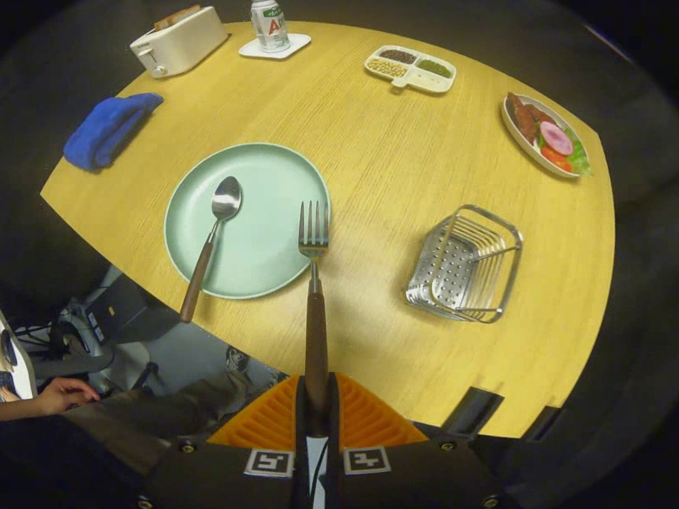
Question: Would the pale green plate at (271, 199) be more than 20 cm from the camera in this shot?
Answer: yes

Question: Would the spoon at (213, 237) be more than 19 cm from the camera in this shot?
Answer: yes

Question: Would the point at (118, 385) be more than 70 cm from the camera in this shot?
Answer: yes

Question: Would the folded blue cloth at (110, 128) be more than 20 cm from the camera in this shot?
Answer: yes

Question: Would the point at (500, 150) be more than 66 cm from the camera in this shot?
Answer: no

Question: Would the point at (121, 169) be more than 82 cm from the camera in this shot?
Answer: no

